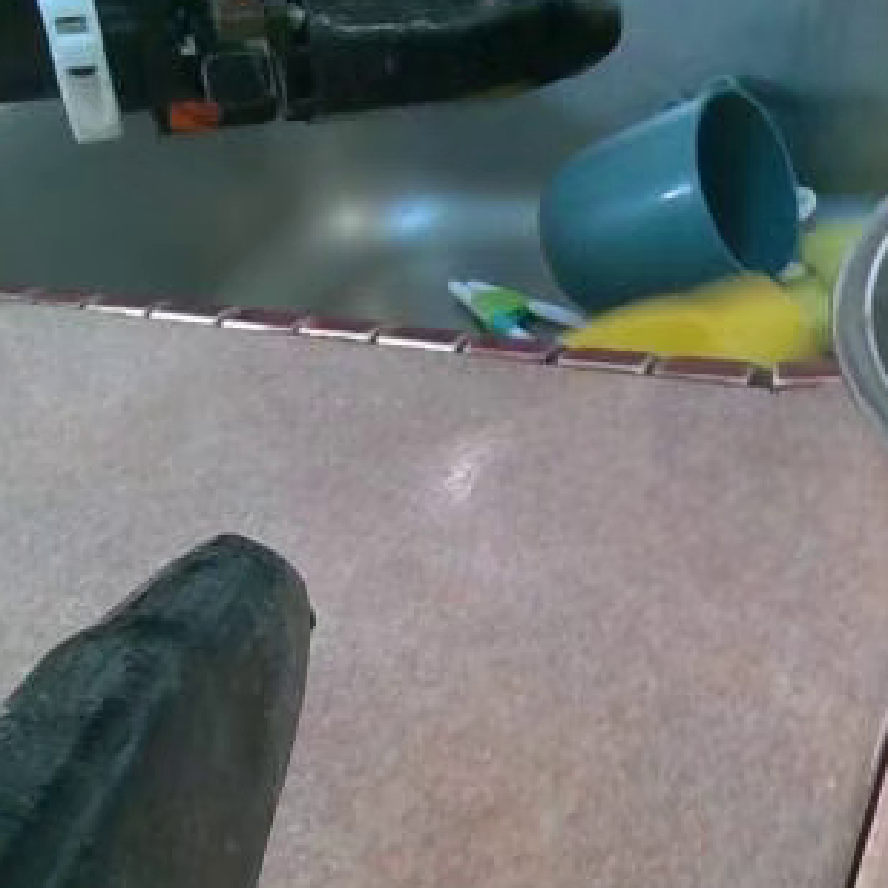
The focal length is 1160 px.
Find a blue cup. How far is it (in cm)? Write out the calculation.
Position in the image: (679, 199)
Edges: (553, 275), (789, 156)
Span in the image = √((789 - 553)² + (275 - 156)²) = 264 px
Actual span ≈ 11.0 cm
Depth = focal length × actual span / span in the image = 1160 × 11.0 / 264 = 48.3 cm
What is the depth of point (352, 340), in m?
0.242
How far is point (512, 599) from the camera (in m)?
0.178
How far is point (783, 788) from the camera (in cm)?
14.6
